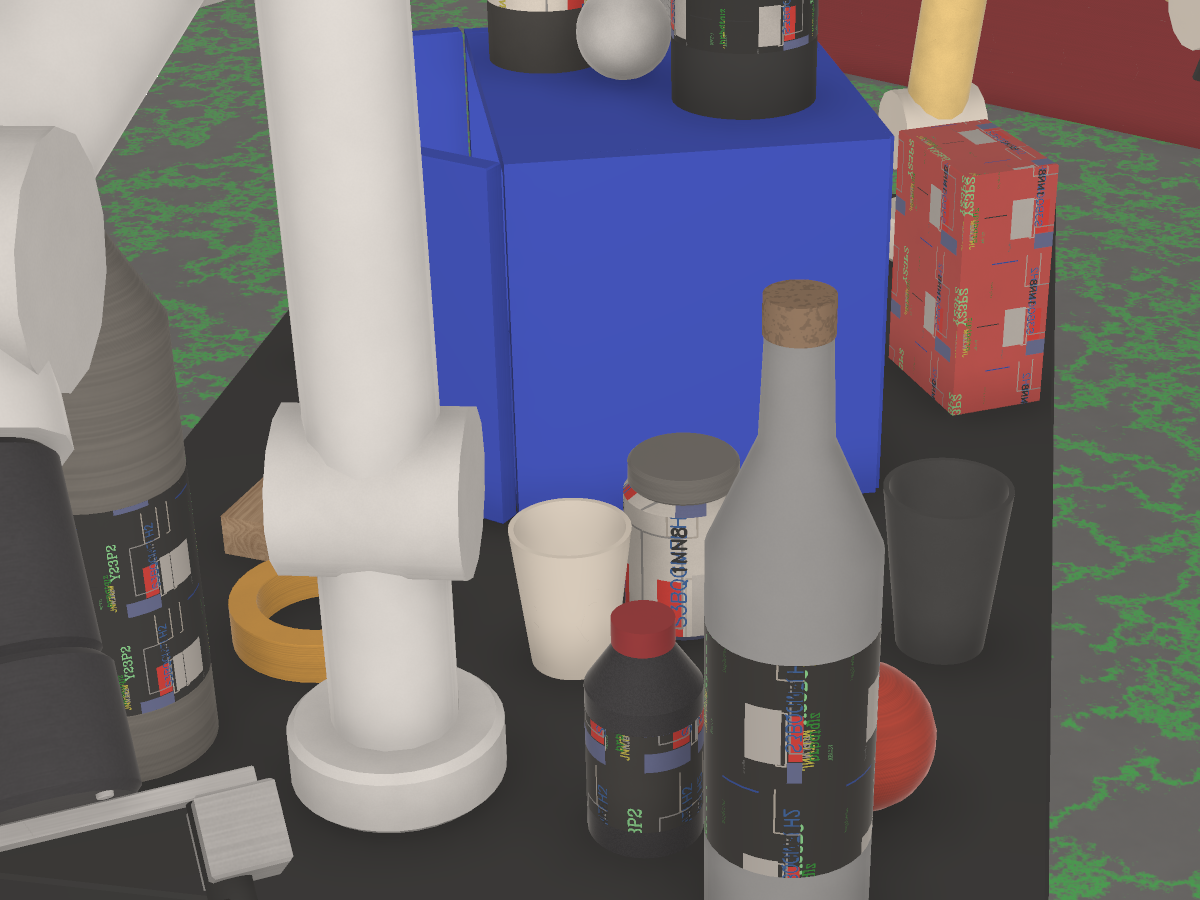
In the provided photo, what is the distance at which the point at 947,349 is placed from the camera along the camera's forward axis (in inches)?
55.39

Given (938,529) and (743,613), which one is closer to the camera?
(743,613)

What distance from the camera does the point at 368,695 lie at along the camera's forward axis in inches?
40.05

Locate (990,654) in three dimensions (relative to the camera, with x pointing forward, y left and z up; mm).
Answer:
(1159, -213, -111)

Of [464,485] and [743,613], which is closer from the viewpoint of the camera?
[743,613]

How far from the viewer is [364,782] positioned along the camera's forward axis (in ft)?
3.325

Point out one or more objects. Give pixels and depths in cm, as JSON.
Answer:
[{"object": "box", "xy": [971, 264], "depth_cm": 137.0}, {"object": "bottle", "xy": [792, 635], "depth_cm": 87.4}]

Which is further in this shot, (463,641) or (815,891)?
(463,641)

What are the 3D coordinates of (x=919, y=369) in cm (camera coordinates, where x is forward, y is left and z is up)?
(145.4, -21.9, 5.5)

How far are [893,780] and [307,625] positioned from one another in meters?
0.366

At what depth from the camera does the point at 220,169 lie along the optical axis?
4114 millimetres

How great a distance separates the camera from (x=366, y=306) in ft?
3.009

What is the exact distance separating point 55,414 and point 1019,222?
859 millimetres

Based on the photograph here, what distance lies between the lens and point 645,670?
3.194 ft

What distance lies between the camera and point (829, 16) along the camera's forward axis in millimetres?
4547

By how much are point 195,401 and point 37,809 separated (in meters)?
2.644

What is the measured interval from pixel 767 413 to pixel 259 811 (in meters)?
0.318

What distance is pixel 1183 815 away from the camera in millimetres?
2251
